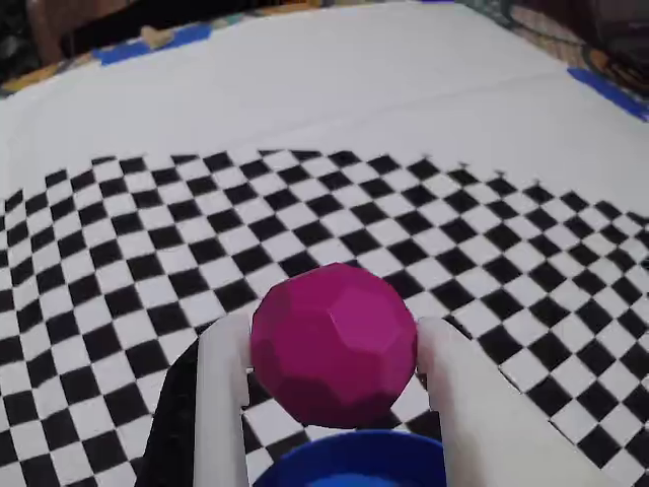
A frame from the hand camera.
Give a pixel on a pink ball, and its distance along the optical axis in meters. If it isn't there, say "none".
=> [334, 344], 0.110 metres
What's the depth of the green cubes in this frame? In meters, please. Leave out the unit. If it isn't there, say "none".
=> none
